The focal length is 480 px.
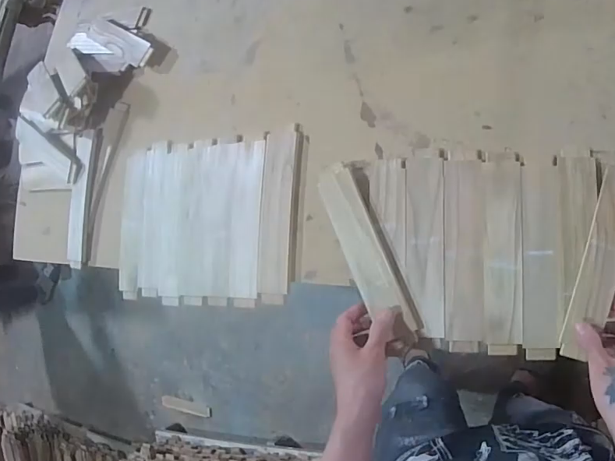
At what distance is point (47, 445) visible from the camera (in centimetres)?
177.3

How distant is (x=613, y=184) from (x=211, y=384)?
4.994 ft

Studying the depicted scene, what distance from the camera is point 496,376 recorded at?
1.229 m

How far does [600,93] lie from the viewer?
497 mm

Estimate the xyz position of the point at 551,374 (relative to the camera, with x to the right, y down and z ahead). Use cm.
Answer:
(67.0, 40.3, 116.8)

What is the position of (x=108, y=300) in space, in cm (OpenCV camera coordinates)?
(-85.2, 26.4, 188.5)

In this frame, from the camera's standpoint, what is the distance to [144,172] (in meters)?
0.758

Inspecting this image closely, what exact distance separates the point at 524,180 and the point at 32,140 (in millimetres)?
905

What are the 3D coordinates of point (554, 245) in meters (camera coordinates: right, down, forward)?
(0.277, 0.014, 0.493)

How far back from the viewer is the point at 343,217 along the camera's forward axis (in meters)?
0.592

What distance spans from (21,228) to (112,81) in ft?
1.227

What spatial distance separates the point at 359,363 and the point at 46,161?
722 mm

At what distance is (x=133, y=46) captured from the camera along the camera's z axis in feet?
2.507

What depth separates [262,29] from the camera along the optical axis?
2.282ft

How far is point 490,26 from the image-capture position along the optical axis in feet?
1.836

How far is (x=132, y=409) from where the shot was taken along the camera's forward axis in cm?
180.5
